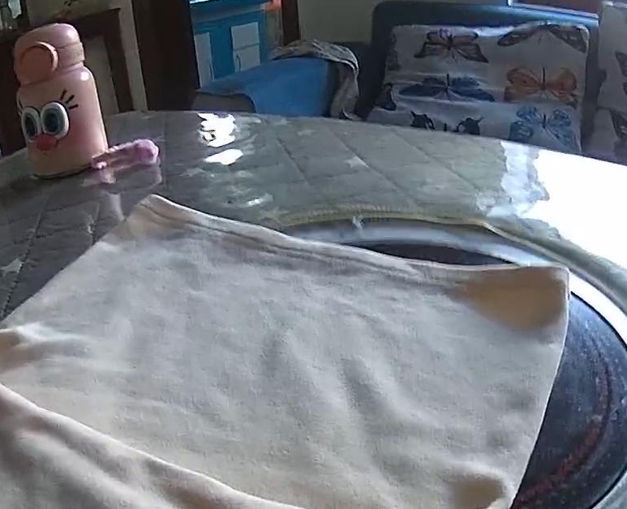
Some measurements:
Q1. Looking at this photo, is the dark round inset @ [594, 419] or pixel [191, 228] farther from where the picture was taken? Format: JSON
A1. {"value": "pixel [191, 228]"}

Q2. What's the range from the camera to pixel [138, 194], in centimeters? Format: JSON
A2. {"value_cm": 49.4}

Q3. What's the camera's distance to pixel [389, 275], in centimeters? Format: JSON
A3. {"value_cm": 34.1}

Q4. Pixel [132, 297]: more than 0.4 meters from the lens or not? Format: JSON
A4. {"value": false}

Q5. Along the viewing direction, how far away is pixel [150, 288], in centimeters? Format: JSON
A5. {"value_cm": 34.4}

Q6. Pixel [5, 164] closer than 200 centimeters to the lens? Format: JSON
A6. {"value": true}

